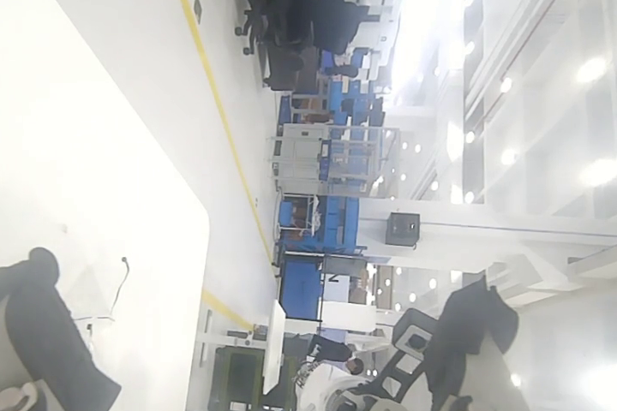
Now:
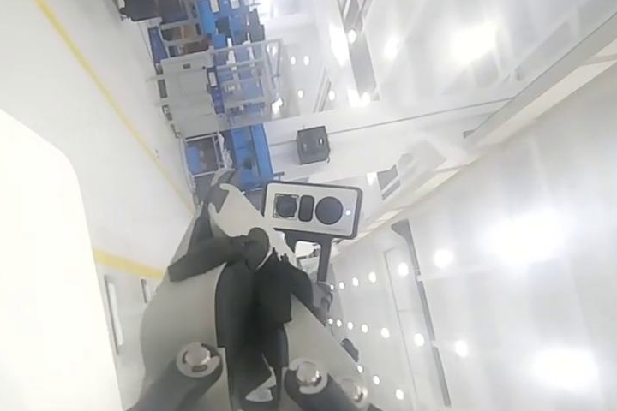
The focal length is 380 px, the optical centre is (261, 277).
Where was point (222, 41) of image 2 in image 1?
[343, 118]
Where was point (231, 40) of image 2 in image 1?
[351, 119]
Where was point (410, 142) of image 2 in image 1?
[508, 251]
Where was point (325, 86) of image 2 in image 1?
[430, 175]
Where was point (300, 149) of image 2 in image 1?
[389, 229]
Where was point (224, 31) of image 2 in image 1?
[347, 110]
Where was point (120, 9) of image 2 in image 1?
[264, 79]
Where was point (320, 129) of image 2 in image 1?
[415, 216]
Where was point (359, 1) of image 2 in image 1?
[485, 107]
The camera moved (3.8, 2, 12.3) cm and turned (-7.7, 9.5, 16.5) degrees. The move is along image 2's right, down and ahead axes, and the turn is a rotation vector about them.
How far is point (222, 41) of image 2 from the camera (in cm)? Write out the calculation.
In image 1: (343, 118)
Lens distortion: small
Corrected for the turn = (343, 118) rotated by (7.7, -9.5, -16.5) degrees = (224, 48)
Disparity in y = 48 - 41 = 7 px, too small to triangulate
Estimated depth ≈ 557.9 cm
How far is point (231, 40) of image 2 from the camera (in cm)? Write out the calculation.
In image 1: (351, 119)
Lens distortion: small
Corrected for the turn = (351, 119) rotated by (7.7, -9.5, -16.5) degrees = (233, 47)
Disparity in y = 47 - 40 = 7 px, too small to triangulate
Estimated depth ≈ 563.1 cm
